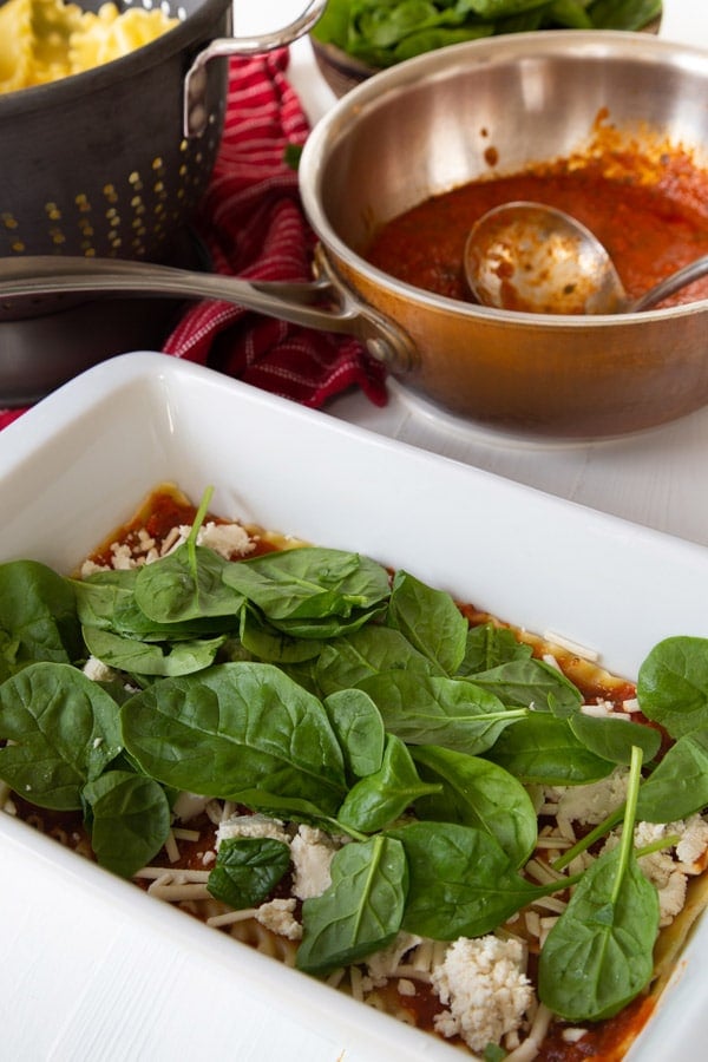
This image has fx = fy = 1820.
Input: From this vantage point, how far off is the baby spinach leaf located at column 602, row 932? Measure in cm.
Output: It's 45.6cm away.
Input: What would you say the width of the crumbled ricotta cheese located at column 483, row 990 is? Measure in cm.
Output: 2.5cm wide.
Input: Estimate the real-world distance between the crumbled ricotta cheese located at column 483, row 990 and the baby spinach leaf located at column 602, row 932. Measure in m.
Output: Looks like 0.033m.
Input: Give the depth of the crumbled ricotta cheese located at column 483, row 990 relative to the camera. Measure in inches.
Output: Looks like 17.7in.
